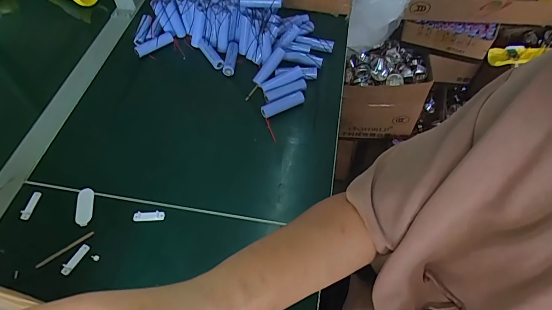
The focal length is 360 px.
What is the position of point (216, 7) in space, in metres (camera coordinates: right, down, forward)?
(-0.093, -0.229, 0.567)

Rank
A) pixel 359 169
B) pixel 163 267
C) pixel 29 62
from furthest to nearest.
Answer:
pixel 359 169
pixel 29 62
pixel 163 267

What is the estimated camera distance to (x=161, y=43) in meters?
0.62

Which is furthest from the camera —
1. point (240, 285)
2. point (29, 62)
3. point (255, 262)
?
point (29, 62)

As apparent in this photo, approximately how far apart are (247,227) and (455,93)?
1.10 m

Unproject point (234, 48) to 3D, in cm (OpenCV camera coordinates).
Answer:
(-6.8, -17.3, 59.1)

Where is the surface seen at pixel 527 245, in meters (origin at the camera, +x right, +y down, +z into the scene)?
(0.142, 0.051, 0.207)

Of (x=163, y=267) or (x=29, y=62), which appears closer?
(x=163, y=267)

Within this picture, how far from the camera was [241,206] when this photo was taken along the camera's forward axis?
1.465ft

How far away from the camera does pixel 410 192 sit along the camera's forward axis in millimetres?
290

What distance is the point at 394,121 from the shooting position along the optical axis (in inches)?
40.47

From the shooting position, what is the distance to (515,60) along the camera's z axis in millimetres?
940

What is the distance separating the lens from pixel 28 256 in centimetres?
42.2

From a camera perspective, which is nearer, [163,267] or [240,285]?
[240,285]

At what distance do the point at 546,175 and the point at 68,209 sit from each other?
0.48 m

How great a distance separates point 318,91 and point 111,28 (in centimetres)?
39.7

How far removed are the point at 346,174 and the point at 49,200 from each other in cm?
94.8

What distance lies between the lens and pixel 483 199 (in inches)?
9.29

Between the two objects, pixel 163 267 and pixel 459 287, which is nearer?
pixel 459 287

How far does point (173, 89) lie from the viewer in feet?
2.01

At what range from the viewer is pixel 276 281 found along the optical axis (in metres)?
0.26

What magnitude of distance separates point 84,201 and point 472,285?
1.410ft

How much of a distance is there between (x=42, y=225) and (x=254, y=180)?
0.864ft
